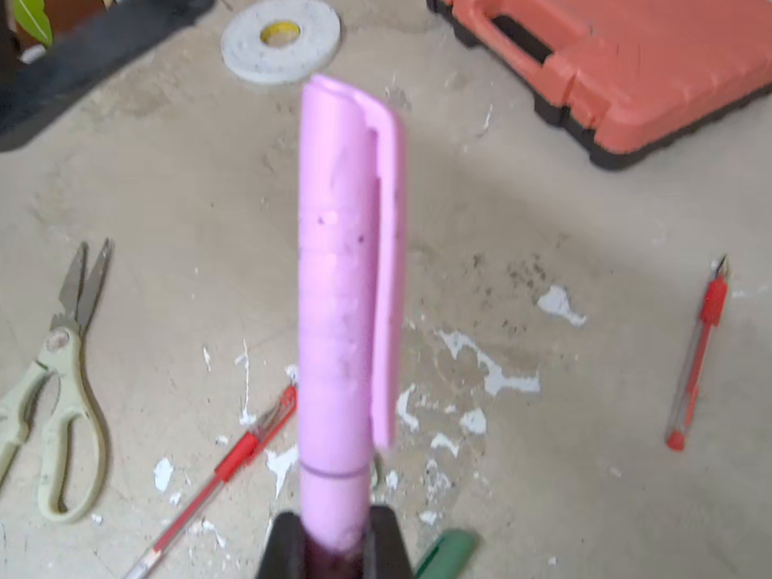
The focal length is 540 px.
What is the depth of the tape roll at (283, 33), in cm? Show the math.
Actual size ~ 11.9 cm
Edges: (222, 48), (340, 30)
Apparent size = sqrt((340 - 222)**2 + (48 - 30)**2) = 119 px
Depth = focal length * actual size / apparent size = 540 * 11.9 / 119 = 54.0 cm
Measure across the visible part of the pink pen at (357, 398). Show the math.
Actual size ~ 1.5 cm
Edges: (298, 398), (392, 398)
Apparent size = 392 - 298 = 94 px
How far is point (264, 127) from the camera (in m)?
0.49
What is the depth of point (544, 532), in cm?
28.9
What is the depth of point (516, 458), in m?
0.31
